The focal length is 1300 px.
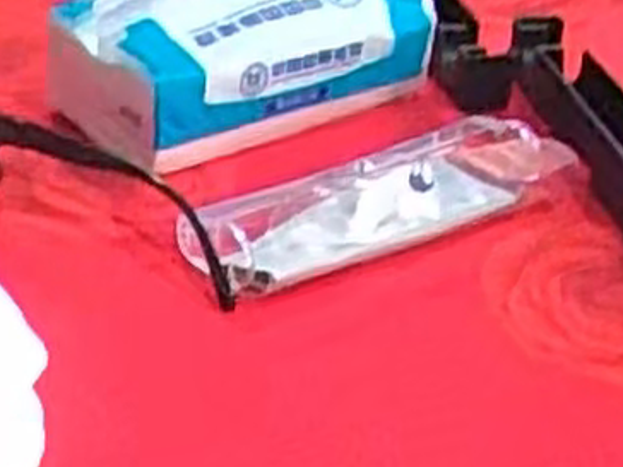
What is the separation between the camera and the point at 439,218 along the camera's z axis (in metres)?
0.510

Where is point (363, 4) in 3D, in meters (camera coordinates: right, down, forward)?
(0.023, -0.101, 0.577)

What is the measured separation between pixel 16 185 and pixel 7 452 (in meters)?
0.169

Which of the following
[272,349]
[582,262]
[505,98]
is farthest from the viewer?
[505,98]

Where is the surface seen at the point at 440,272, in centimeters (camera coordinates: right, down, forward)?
(4.8, 1.5, 49.8)

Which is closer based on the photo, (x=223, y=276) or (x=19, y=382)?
(x=19, y=382)

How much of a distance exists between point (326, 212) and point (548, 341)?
96 mm

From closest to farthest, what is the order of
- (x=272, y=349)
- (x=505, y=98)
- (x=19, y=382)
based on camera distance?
(x=19, y=382) < (x=272, y=349) < (x=505, y=98)

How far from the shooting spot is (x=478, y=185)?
1.766 ft

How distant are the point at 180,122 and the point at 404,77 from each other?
0.391 feet

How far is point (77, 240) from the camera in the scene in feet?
1.657

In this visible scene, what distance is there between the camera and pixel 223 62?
0.535m

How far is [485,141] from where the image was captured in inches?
21.58

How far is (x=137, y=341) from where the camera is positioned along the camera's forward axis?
1.500 ft

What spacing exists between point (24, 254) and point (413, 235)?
0.150m

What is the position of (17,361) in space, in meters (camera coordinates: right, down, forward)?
(-0.094, 0.041, 0.410)

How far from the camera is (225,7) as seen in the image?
1.834 ft

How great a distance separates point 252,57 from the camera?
542 millimetres

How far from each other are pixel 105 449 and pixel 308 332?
9.0 centimetres

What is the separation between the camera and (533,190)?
21.12 inches

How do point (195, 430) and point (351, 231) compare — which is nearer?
point (195, 430)

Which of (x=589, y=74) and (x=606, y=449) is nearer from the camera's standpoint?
(x=606, y=449)

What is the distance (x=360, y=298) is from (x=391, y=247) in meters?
0.032
